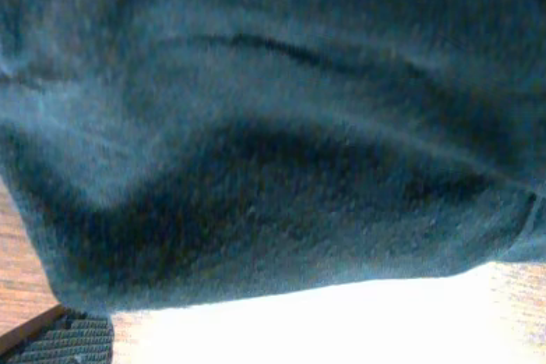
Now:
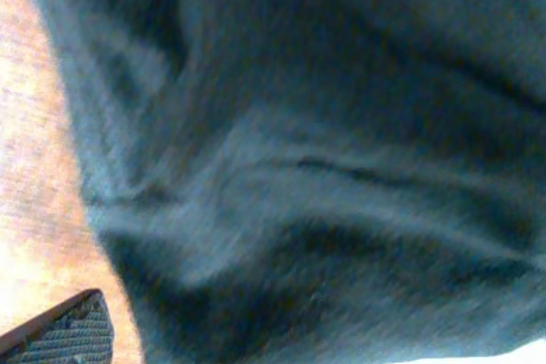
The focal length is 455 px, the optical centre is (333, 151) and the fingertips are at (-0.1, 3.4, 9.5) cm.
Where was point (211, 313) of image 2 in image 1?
[127, 229]
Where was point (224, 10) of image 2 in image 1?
out of view
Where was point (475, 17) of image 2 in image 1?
out of view
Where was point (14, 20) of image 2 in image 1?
out of view
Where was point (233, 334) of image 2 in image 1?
[155, 252]
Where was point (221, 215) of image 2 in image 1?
[133, 103]
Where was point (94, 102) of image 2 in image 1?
out of view
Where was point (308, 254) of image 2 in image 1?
[244, 161]
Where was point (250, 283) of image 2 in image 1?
[175, 196]
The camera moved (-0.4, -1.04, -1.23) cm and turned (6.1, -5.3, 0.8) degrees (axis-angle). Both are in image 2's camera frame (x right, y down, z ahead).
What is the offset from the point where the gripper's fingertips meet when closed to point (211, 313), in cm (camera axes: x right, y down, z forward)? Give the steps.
In image 1: (127, 229)
Lens distortion: small
With the camera's turn undone = (127, 229) rotated by (-6.1, 5.3, -0.8) degrees = (173, 279)
Parallax in x = 173 - 211 = -38 px
Pixels from centre = 173 - 333 = -160 px
Depth = (focal length * move right - pixels from centre * move ahead) / parallax = (455 * (-0.4) - (-160) * (-1.23)) / (-38) = (-182 - 196.8) / (-38) = -378.8 / (-38) = 10.0 cm
Right of the camera = (x - centre x) * depth / focal length = (211 - 333) * 10.0 / 455 = -2.7 cm
Down from the camera = (y - centre y) * depth / focal length = (313 - 151) * 10.0 / 455 = 3.6 cm
Offset = (right, down, depth) - fingertips = (-2.7, 3.6, 10.0) - (-0.1, 3.4, 9.5) = (-2.6, 0.2, 0.5) cm
Would the fingertips close on that exact spot? maybe
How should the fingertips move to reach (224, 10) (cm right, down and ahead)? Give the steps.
In image 1: out of view, so can't triangulate
Depth: about 8.4 cm
Right of the camera = (x - centre x) * depth / focal length = (224 - 333) * 8.4 / 455 = -2.0 cm
Down from the camera = (y - centre y) * depth / focal length = (10 - 151) * 8.4 / 455 = -2.6 cm
Offset = (right, down, depth) - fingertips = (-2.0, -2.6, 8.4) - (-0.1, 3.4, 9.5) = (-1.9, -6.0, -1.1) cm
Would the fingertips close on that exact spot? no
